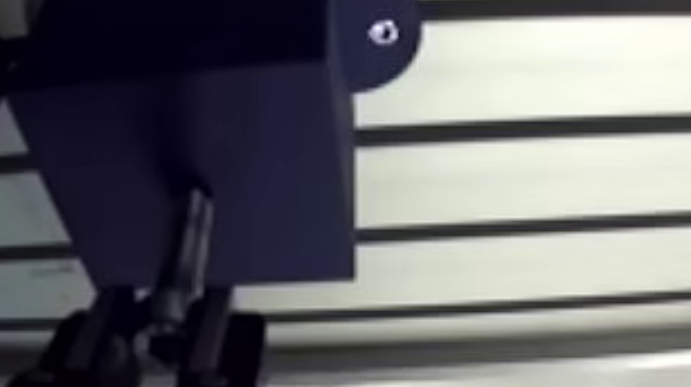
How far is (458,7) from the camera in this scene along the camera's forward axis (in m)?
0.257

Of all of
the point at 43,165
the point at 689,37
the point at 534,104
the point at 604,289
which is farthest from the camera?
the point at 604,289

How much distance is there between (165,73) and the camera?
0.183 m

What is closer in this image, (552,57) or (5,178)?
(552,57)

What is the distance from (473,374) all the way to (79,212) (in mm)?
219

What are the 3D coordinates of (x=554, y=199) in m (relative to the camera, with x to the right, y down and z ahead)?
(0.076, 0.002, 0.309)

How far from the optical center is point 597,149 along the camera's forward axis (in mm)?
292

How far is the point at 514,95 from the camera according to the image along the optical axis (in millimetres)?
276

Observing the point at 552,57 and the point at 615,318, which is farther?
the point at 615,318

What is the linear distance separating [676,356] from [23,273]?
29.0 centimetres

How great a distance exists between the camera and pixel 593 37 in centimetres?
25.8

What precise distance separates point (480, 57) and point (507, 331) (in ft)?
0.496

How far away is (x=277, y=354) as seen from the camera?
0.383 metres

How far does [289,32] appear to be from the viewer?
0.617 feet

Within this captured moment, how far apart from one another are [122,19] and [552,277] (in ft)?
0.695

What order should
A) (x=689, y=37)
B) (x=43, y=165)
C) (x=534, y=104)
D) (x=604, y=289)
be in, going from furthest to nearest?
1. (x=604, y=289)
2. (x=534, y=104)
3. (x=689, y=37)
4. (x=43, y=165)

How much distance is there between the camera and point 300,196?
20.9cm

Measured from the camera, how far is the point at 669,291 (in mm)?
355

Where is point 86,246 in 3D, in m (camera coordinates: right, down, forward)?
(-0.069, 0.014, 0.222)

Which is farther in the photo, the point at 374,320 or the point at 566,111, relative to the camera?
the point at 374,320

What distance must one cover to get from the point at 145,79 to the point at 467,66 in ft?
0.388

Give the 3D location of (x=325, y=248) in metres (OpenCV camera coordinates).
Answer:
(-0.005, 0.014, 0.222)

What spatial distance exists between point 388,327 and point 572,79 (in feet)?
0.488
